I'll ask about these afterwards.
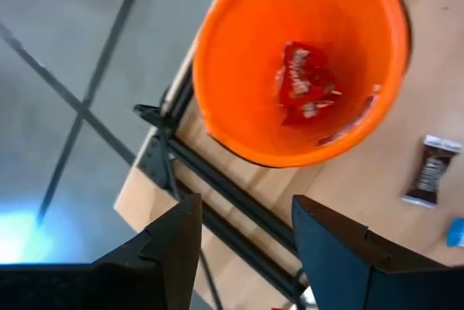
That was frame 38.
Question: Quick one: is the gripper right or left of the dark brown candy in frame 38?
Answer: left

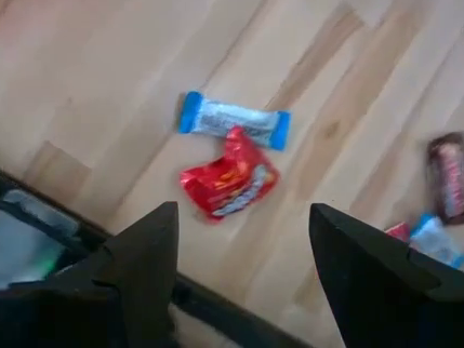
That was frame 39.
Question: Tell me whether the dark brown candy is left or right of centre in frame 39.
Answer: right

